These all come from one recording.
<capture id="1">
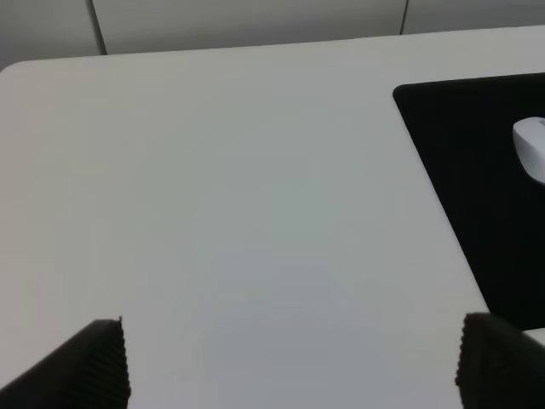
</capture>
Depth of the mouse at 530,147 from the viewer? 47.7cm
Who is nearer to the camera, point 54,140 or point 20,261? point 20,261
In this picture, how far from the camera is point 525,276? 40.6cm
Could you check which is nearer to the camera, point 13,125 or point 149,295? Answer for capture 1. point 149,295
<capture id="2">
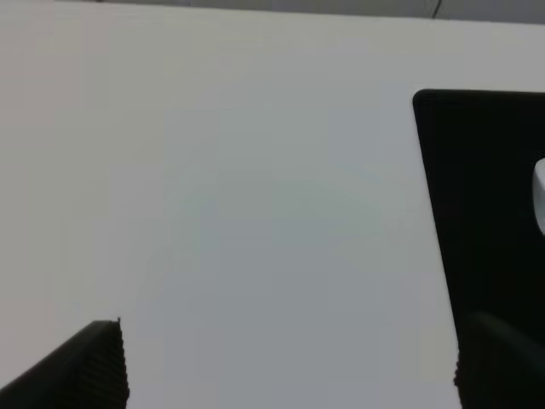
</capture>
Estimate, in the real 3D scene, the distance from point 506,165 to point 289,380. 27.7cm
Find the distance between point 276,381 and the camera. 35.7cm
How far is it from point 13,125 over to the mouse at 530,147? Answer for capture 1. 47.2cm
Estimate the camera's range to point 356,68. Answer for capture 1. 56.7cm
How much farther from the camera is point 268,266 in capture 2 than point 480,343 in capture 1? 28.5cm
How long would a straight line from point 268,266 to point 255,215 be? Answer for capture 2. 4.4cm
